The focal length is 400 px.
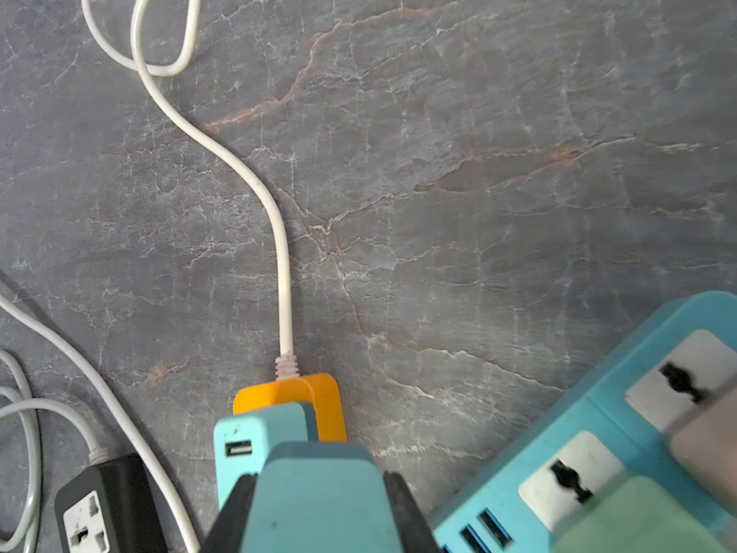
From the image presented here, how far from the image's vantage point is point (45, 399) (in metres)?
0.273

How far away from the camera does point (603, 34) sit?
207 mm

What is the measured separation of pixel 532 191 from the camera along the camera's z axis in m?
0.206

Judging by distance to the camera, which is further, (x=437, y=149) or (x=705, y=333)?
(x=437, y=149)

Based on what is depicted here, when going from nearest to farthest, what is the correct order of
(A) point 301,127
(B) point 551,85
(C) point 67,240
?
(B) point 551,85
(A) point 301,127
(C) point 67,240

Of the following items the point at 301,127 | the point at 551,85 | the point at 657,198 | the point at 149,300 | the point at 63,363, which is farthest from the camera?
the point at 63,363

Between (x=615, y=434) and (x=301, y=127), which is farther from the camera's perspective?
(x=301, y=127)

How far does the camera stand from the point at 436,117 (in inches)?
8.96

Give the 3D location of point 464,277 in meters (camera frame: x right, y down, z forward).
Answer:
(0.046, 0.000, 0.209)

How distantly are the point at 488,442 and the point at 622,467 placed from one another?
54 mm

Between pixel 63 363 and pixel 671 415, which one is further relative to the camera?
pixel 63 363

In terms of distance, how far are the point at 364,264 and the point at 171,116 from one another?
189 mm

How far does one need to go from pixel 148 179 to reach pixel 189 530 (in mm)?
235

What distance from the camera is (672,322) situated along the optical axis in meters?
0.156

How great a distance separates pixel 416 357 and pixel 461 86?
13.8cm

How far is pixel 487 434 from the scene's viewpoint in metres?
0.195

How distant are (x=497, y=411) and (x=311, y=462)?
0.446 ft

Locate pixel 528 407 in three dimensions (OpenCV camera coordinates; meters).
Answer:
(0.070, 0.055, 0.192)

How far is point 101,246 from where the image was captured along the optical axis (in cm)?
30.3

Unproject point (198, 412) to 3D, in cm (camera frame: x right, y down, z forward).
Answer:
(-11.1, 8.2, 24.7)

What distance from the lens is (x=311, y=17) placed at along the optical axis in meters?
0.267

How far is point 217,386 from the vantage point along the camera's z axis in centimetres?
24.6

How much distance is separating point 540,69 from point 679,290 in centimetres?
11.6
